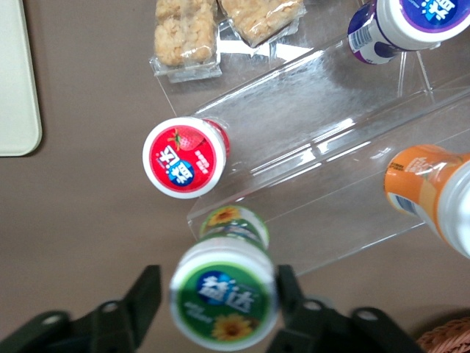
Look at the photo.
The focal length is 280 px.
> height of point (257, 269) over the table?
Point (257, 269) is 237 millimetres above the table.
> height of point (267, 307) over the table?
Measured up from the table, point (267, 307) is at 238 millimetres.
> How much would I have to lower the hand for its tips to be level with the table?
The tool tip's height over the table is 214 millimetres.
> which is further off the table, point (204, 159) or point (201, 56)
The one that's higher is point (204, 159).
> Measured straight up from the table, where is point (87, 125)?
Point (87, 125) is 0 millimetres above the table.
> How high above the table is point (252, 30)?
Measured up from the table, point (252, 30) is at 49 millimetres.
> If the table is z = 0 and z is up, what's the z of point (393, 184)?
Point (393, 184) is 167 millimetres above the table.
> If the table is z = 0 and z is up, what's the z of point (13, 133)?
Point (13, 133) is 0 millimetres above the table.
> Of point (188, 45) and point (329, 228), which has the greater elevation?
The one that's higher is point (329, 228).
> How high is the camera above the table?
The lens's height over the table is 357 millimetres.
